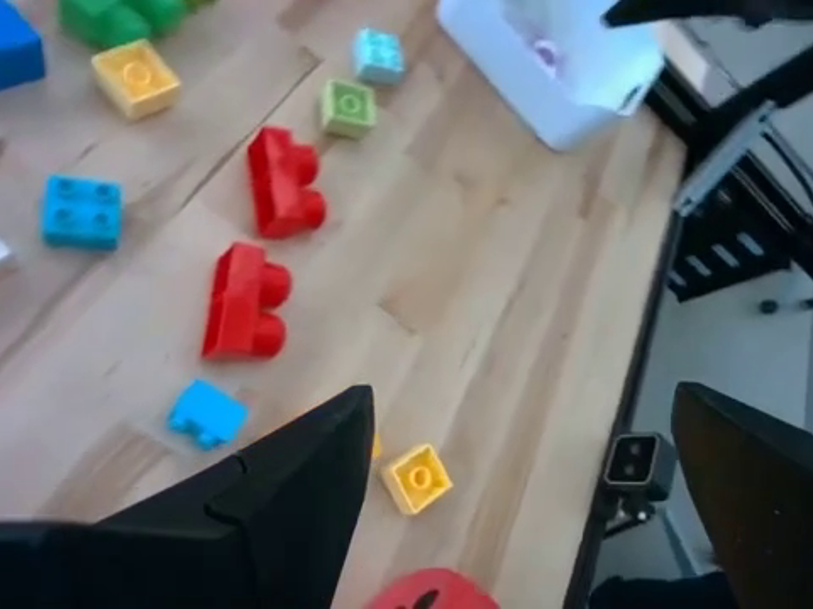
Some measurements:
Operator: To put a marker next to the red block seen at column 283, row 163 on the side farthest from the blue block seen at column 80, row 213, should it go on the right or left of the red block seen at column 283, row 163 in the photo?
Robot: right
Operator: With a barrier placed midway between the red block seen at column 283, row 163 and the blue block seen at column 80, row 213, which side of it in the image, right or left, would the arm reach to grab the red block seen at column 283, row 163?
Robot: right
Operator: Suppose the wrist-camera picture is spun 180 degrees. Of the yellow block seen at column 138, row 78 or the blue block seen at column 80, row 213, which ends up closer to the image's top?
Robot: the blue block
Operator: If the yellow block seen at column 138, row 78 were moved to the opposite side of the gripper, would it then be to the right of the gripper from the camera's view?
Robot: yes
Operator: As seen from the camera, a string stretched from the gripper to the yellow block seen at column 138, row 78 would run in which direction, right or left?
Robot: left
